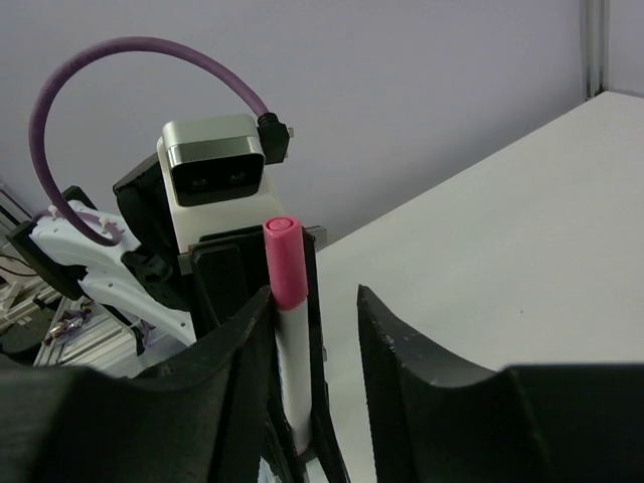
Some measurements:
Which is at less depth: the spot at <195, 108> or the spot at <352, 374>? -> The spot at <352, 374>.
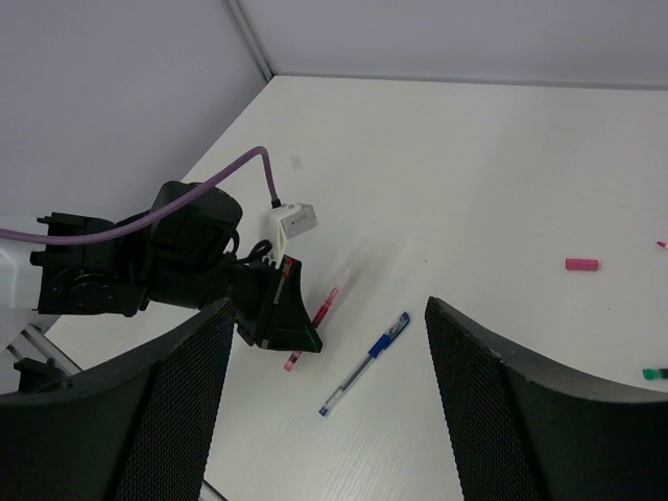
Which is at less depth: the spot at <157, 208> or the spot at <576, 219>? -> The spot at <157, 208>.
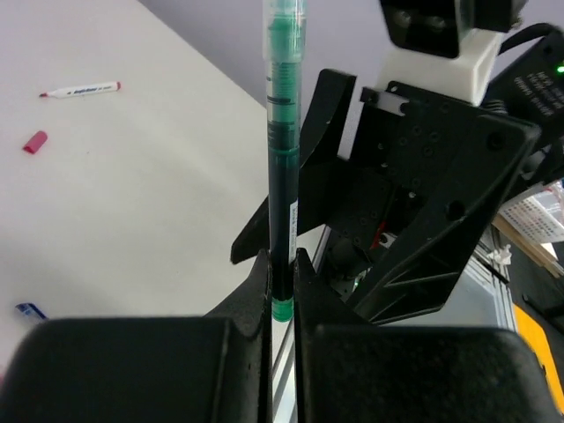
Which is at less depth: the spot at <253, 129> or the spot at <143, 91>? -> The spot at <143, 91>.
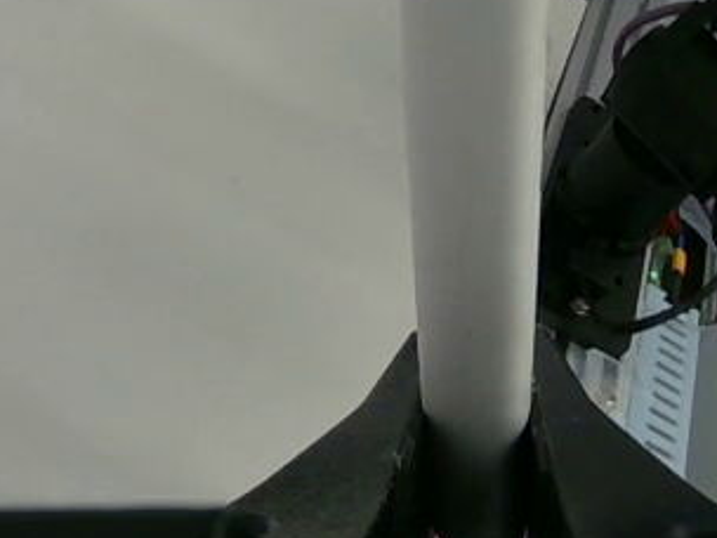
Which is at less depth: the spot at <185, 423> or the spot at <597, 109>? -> The spot at <185, 423>.
